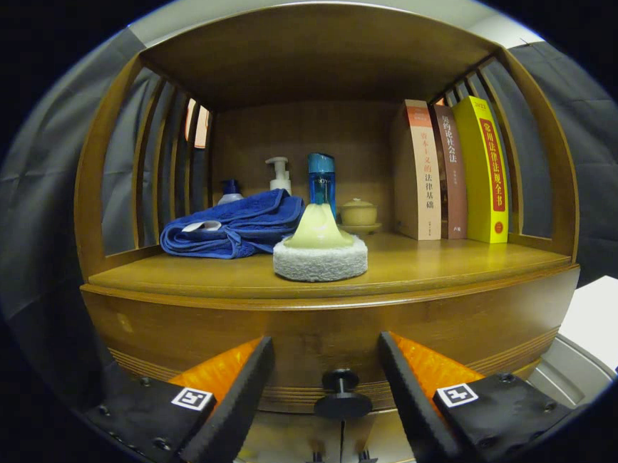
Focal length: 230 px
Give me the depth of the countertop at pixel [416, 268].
18.2 cm or so.

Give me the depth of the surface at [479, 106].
24.9 cm or so.

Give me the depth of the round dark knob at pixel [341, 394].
11.0 cm or so.

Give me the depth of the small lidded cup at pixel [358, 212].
42.4 cm or so.

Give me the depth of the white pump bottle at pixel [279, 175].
48.2 cm or so.

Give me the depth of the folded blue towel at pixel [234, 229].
26.2 cm or so.

